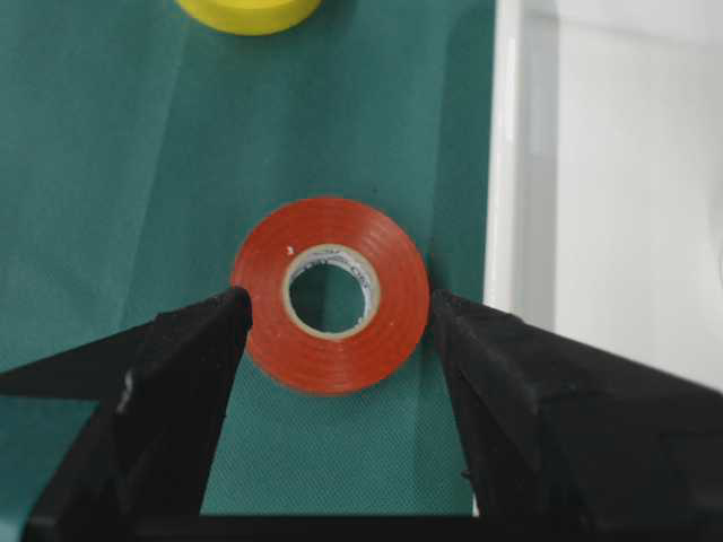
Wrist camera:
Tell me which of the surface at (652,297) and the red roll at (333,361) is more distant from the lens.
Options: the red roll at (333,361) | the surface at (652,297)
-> the surface at (652,297)
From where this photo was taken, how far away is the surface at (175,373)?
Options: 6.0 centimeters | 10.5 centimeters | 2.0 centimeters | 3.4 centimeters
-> 10.5 centimeters
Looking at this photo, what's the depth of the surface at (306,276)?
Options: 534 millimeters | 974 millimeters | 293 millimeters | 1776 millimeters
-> 293 millimeters
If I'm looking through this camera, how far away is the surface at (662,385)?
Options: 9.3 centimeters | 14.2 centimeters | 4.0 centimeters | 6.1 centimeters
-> 9.3 centimeters
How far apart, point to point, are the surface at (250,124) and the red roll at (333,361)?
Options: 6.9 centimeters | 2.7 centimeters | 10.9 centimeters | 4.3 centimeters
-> 10.9 centimeters
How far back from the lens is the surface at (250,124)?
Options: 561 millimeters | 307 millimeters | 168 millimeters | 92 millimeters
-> 307 millimeters
